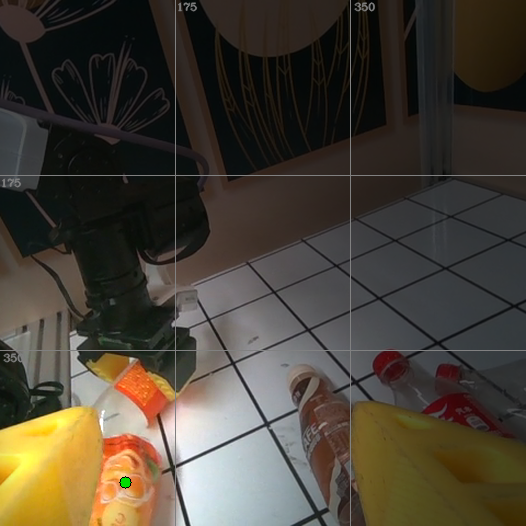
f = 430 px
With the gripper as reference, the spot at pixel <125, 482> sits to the left.
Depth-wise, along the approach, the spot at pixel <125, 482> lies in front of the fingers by 16.6 cm.
